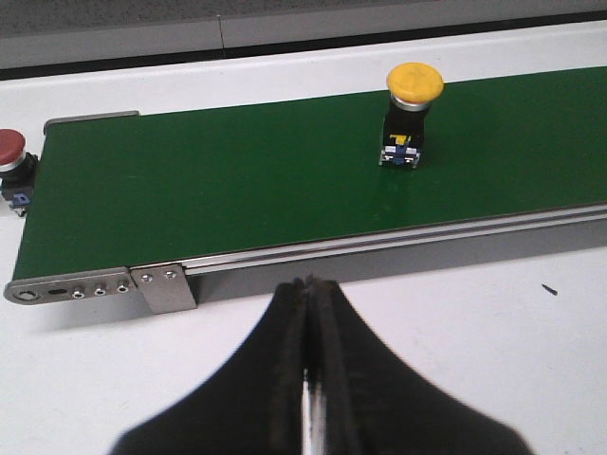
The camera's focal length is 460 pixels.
| depth at the spot at pixel <535, 185> | 0.355m |
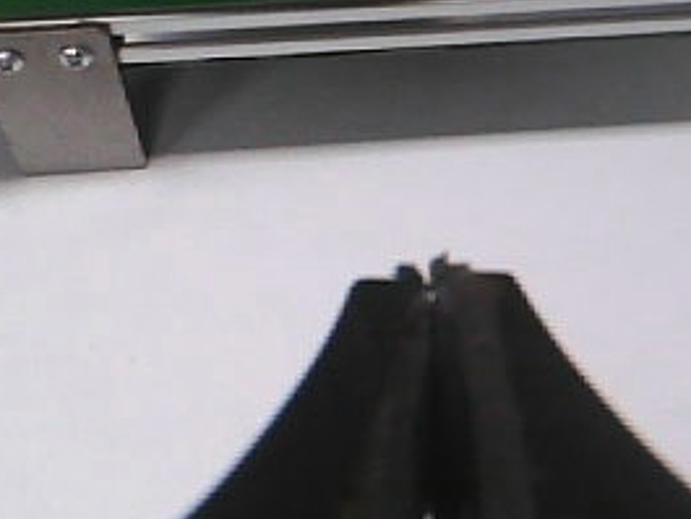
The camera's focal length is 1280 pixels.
| depth at the spot at pixel <405, 436> | 0.094m |
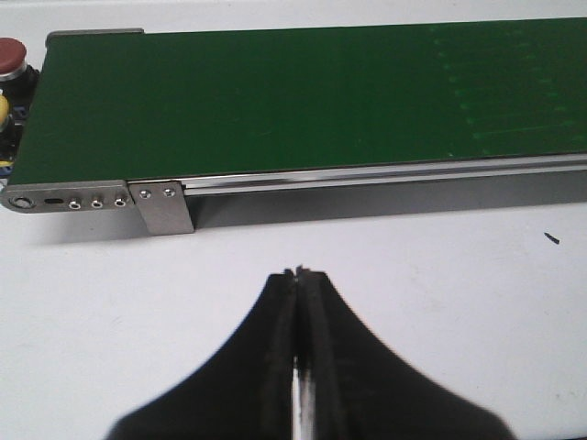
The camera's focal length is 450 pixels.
| depth at the spot at pixel <320, 33> | 0.383m |
